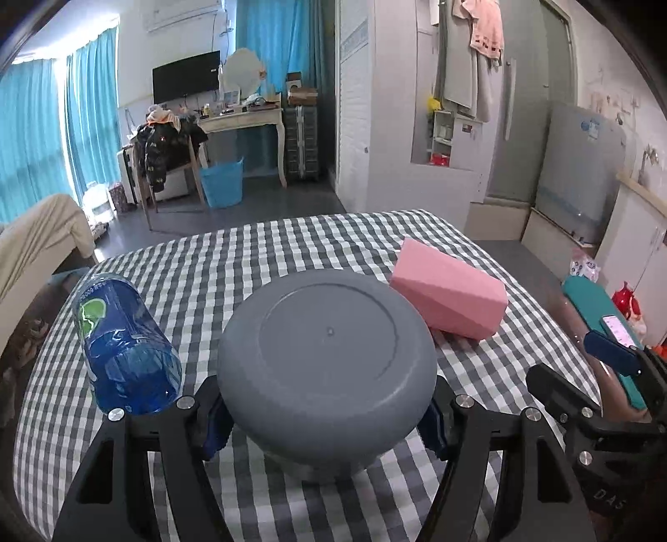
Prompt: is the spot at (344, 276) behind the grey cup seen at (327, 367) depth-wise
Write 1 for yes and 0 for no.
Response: 1

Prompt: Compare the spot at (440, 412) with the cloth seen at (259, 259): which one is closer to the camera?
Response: Between the spot at (440, 412) and the cloth seen at (259, 259), the one more in the foreground is the spot at (440, 412).

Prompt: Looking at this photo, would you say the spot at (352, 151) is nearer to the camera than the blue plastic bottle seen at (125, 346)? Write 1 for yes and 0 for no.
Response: 0

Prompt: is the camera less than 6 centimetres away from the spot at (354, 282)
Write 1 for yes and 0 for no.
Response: 0

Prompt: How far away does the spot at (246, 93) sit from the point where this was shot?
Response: Along the camera's viewing axis, the spot at (246, 93) is 180.4 centimetres out.

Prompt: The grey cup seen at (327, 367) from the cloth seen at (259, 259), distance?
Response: The distance of the grey cup seen at (327, 367) from the cloth seen at (259, 259) is about 23.5 centimetres.

